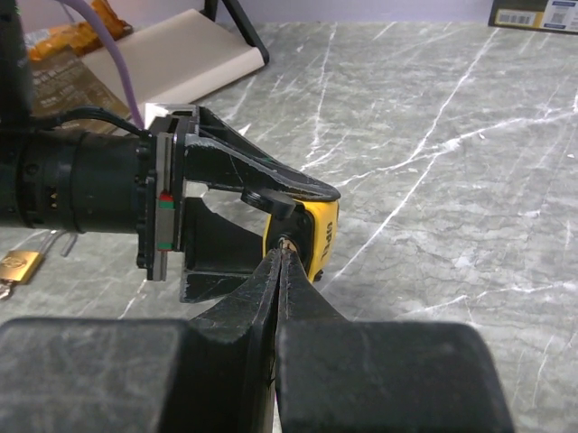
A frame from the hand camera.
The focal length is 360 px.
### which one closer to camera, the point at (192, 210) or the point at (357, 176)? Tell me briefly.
The point at (192, 210) is nearer the lens.

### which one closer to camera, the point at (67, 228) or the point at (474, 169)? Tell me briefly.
The point at (67, 228) is nearer the lens.

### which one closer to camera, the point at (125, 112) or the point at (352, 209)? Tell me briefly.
The point at (352, 209) is nearer the lens.

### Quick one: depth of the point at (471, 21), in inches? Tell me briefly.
About 20.0 inches.

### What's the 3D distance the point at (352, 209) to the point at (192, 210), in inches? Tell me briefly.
roughly 5.8 inches

